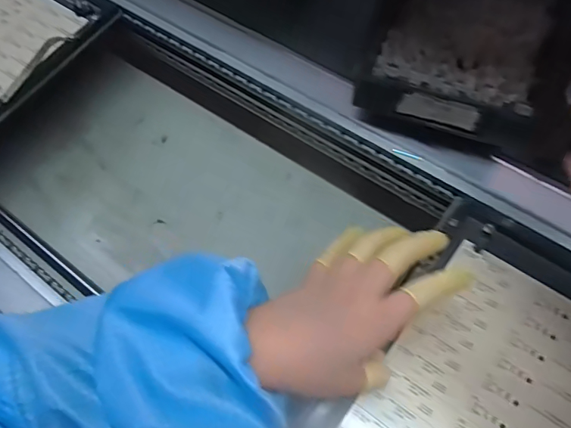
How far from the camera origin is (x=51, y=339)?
268 mm

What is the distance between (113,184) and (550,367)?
48.2 cm

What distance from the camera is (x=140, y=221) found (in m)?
0.512

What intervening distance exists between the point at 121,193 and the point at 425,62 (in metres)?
0.366

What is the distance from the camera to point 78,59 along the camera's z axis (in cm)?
51.5

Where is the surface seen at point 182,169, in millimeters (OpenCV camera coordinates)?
(-133, -56, 550)

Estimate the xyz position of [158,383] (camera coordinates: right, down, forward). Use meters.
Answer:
(-0.077, 0.102, 0.248)

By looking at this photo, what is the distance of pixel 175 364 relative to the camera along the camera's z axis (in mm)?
254

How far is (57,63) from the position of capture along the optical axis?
49.3 centimetres

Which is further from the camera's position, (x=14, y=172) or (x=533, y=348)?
(x=14, y=172)

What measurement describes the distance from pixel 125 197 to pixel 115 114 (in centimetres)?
12.9

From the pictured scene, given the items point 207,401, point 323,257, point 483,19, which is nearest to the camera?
point 207,401

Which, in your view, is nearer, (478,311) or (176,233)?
(478,311)

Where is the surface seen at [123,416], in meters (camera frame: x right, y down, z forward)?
(-0.096, 0.120, 0.239)

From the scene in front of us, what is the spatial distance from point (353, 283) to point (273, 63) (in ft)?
0.937

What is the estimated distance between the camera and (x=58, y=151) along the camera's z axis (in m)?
0.548

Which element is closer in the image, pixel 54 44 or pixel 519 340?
pixel 519 340

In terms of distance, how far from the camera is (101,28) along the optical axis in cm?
51.8

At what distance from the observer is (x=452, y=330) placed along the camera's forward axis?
35.0 centimetres

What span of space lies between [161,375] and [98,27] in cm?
44.0

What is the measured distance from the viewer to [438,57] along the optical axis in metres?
0.456

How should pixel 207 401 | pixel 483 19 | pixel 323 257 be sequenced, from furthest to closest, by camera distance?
1. pixel 483 19
2. pixel 323 257
3. pixel 207 401

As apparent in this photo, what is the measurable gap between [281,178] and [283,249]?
8.7 cm
